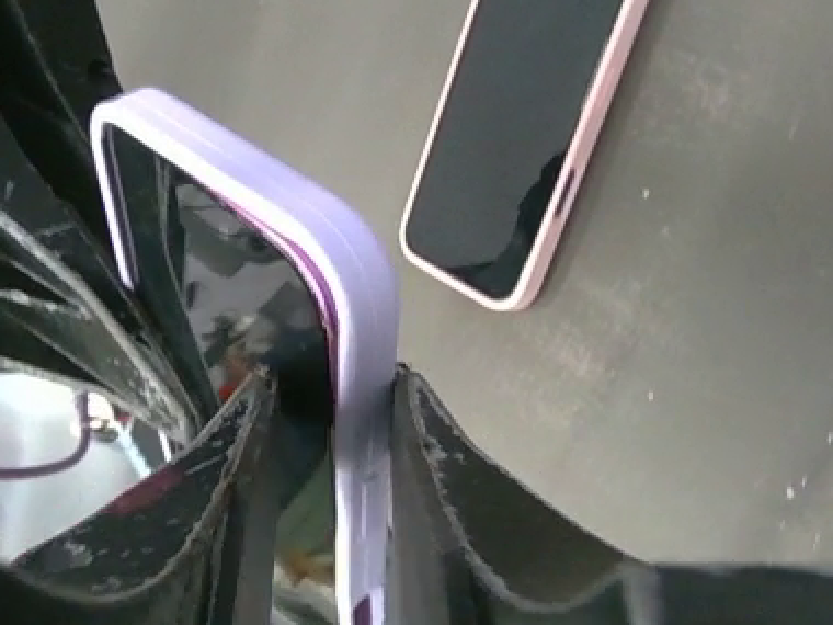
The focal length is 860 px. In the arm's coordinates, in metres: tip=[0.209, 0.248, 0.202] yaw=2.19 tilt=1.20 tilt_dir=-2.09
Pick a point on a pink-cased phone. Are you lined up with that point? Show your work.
Pink-cased phone: at (529, 110)
Spot straight below the gripper: (337, 386)
Offset right in the picture ≈ -0.078 m (as if seen from straight overhead; perspective puts the point's pixel right of the landing spot)
Offset up in the picture ≈ 0.107 m
Picture right, in the arm's axes = (cos(yaw), sin(yaw)) = (cos(2.19), sin(2.19)) = (-0.580, 0.814)
Picture up, in the arm's axes = (-sin(yaw), cos(yaw)) = (-0.814, -0.580)
Move = offset right × picture right + offset up × picture up = -0.078 × (-0.580, 0.814) + 0.107 × (-0.814, -0.580) = (-0.042, -0.126) m
Goal = tip + move = (0.209, 0.248) + (-0.042, -0.126) = (0.167, 0.122) m
Length of the move = √((-0.042)² + (-0.126)²) = 0.133 m
Lined up (within 0.02 m)? 0.133 ≥ 0.02, so no
